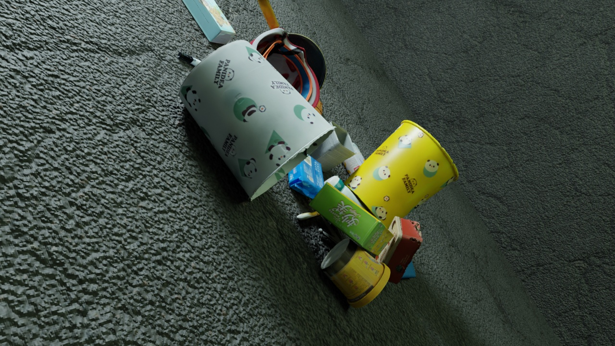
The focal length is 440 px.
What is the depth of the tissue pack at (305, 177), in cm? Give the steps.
Edge pixels: (318, 161), (296, 191)
Actual size ≈ 9.4 cm
Apparent size = sqrt((318 - 296)^2 + (191 - 161)^2) = 37 px
Distance = focal length * actual size / apparent size = 440 * 9.4 / 37 = 111.8 cm
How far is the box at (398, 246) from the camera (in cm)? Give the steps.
Edge pixels: (411, 220), (389, 281)
Actual size ≈ 17.0 cm
Apparent size = sqrt((411 - 389)^2 + (281 - 220)^2) = 65 px
Distance = focal length * actual size / apparent size = 440 * 17.0 / 65 = 115.1 cm
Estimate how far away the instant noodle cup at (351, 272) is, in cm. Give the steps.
Edge pixels: (331, 248), (378, 295)
Actual size ≈ 14.5 cm
Apparent size = sqrt((378 - 331)^2 + (295 - 248)^2) = 66 px
Distance = focal length * actual size / apparent size = 440 * 14.5 / 66 = 96.7 cm
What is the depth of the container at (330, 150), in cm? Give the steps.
Edge pixels: (312, 156), (346, 130)
Actual size ≈ 12.3 cm
Apparent size = sqrt((346 - 312)^2 + (156 - 130)^2) = 43 px
Distance = focal length * actual size / apparent size = 440 * 12.3 / 43 = 125.9 cm
